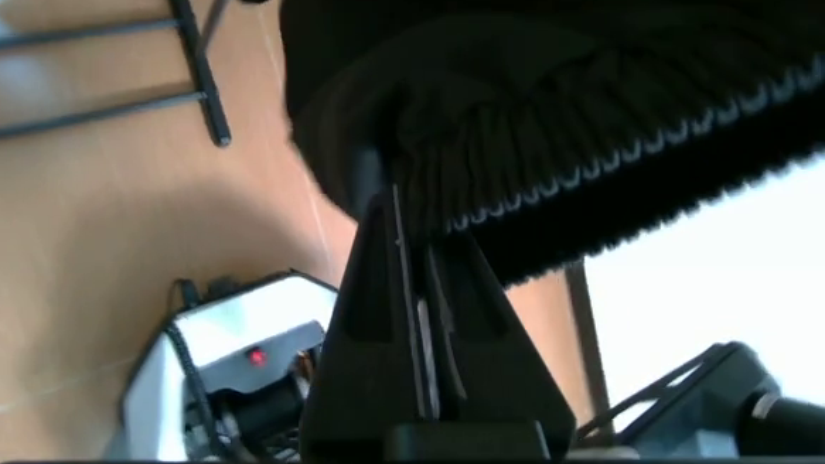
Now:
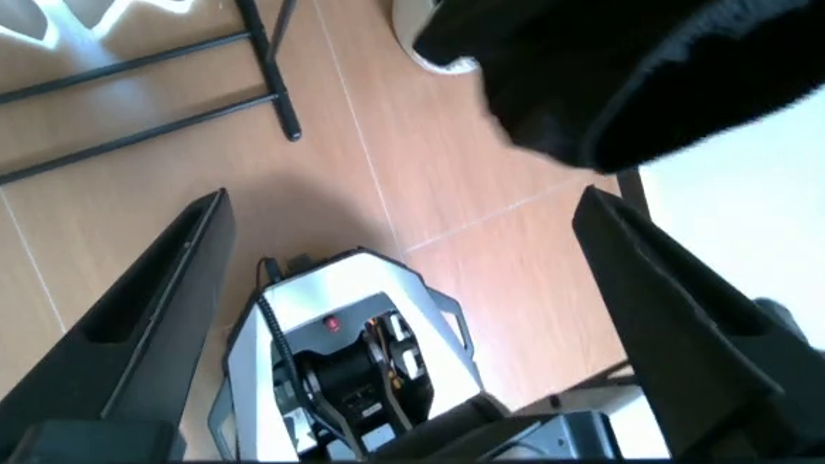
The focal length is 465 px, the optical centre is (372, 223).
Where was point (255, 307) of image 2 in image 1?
[163, 337]
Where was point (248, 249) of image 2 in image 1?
[160, 269]
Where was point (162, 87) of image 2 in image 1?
[64, 71]
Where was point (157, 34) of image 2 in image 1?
[63, 8]
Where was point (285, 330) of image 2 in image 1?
[199, 365]
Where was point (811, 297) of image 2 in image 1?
[725, 331]
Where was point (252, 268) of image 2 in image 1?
[164, 290]
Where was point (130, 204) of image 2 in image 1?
[12, 207]
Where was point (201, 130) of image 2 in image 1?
[111, 126]
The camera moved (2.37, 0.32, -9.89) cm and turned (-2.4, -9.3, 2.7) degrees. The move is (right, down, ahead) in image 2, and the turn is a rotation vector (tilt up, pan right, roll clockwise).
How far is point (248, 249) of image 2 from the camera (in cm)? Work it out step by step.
Same point in image 1: (160, 269)
Lens distortion: small
Without the rotation = (160, 269) rotated by (2.4, 9.3, -2.7) degrees = (248, 255)
Shift in y = 255 - 249 = 6 px, too small to triangulate
Estimated depth ≈ 117.4 cm
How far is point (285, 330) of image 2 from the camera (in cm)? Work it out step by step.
Same point in image 1: (199, 365)
Lens distortion: small
Without the rotation = (199, 365) rotated by (2.4, 9.3, -2.7) degrees = (288, 344)
Shift in y = 344 - 330 = 14 px
Pixels from centre = 344 - 223 = 121 px
Depth = (focal length * move down - pixels from centre * move ahead) / shift = (465 * 0.32 - 121 * (-9.89)) / 14 = (148.8 - (-1196.69)) / 14 = 1345.49 / 14 = 96.1 cm
